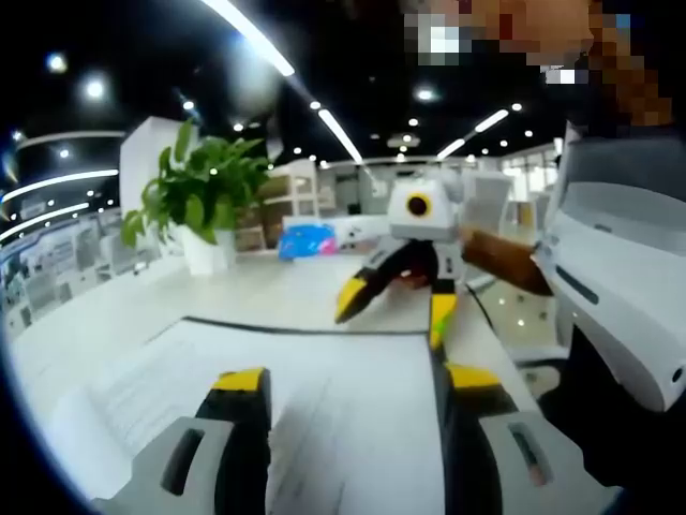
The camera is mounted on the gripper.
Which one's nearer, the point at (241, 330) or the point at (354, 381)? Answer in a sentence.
That would be the point at (354, 381).
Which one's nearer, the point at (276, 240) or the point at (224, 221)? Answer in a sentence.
That would be the point at (224, 221).
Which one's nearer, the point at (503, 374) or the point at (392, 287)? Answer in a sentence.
That would be the point at (503, 374).
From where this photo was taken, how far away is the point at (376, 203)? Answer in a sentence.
Its depth is about 5110 mm.
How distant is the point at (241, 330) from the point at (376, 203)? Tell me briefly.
5154 mm
